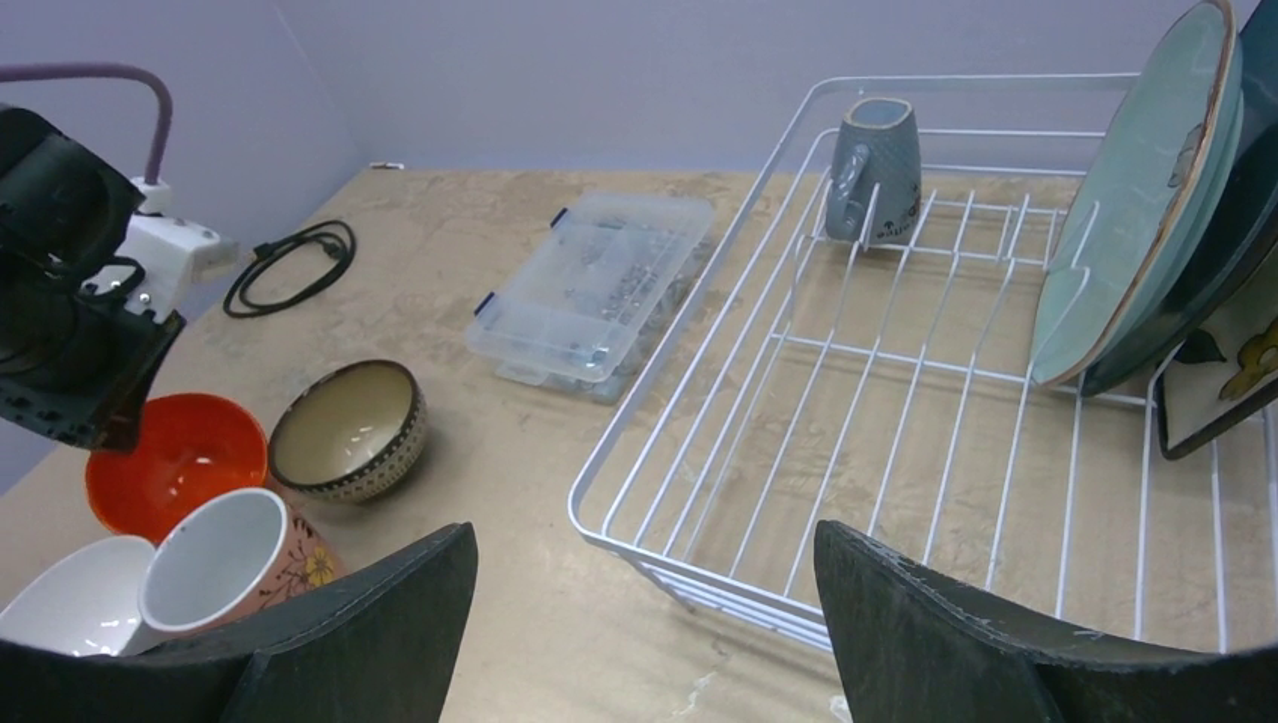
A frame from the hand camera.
To bring the salmon-pink mug to the dish rack at <832, 399>, should the robot move it toward the left or the right side of the image?

right

Which direction, right or left, gets the plate at <1147, 192> over to the brown bowl at <348, 437>?

left

With the plate at <1147, 192> as the fixed target, is the dish rack at <832, 399> moved down or up in the image?

up

Quick one: the brown bowl at <348, 437> wider than 0.3 meters?

no

